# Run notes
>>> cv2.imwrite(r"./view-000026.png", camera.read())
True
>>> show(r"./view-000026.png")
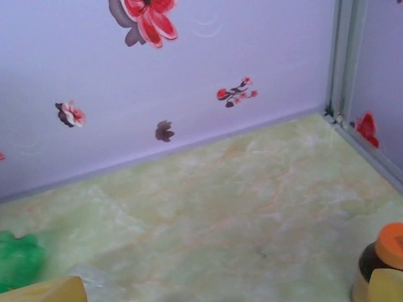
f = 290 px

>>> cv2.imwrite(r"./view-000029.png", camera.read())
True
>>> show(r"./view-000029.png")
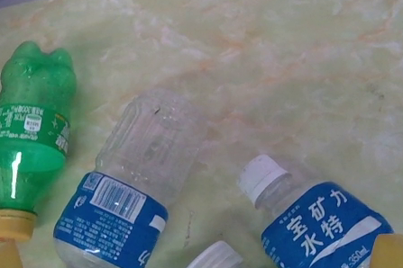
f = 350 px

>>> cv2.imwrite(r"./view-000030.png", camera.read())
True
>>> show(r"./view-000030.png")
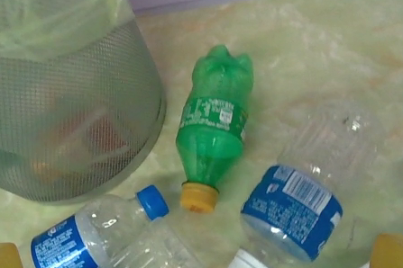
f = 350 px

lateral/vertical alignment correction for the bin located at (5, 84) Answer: left: 11.4 cm, up: 0.3 cm
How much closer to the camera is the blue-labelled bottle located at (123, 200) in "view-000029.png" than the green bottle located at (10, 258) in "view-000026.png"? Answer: 9.6 cm
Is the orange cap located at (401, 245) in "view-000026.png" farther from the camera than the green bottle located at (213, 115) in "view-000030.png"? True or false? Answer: false
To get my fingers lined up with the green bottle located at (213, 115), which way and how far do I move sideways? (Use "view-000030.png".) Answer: right: 1.9 cm
